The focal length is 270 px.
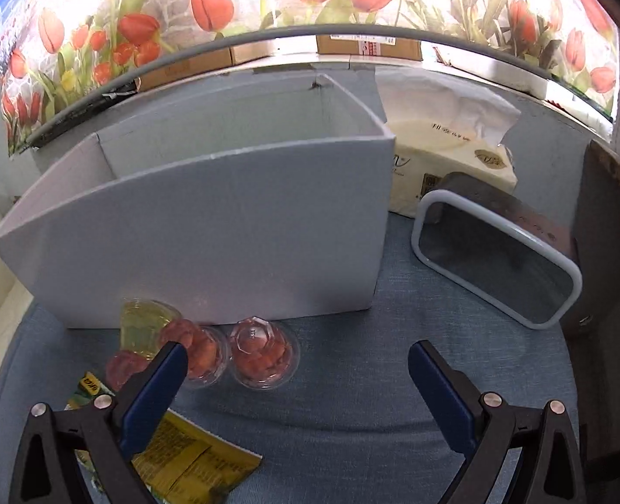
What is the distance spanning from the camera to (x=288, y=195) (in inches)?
4.29

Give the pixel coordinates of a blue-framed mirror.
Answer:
(495, 262)

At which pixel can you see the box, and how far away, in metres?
[222,236], 0.120 metres

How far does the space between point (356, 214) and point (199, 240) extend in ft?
0.25

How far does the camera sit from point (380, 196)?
0.11 meters

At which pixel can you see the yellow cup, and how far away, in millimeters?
(144,325), 144 millimeters

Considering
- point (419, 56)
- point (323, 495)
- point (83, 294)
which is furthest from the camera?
point (419, 56)

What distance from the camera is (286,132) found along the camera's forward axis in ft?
0.90

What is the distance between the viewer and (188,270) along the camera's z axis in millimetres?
134

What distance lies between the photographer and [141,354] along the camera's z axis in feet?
0.45

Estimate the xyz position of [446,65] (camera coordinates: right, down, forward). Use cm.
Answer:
(26.9, -36.3, 37.5)

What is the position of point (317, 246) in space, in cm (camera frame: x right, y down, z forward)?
(0.4, -0.2, 13.2)

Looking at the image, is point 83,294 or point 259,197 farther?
point 83,294

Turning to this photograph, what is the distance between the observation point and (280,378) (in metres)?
0.15

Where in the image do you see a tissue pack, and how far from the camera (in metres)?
[443,149], 0.188 metres

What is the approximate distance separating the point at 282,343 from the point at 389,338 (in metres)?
0.07

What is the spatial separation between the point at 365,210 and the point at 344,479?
0.454 feet

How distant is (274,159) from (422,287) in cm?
14.8

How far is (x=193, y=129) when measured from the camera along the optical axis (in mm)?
256

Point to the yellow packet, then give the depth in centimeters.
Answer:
(196, 462), 9.6 centimeters

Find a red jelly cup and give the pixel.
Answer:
[263, 354]

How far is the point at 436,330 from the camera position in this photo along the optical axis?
162 mm
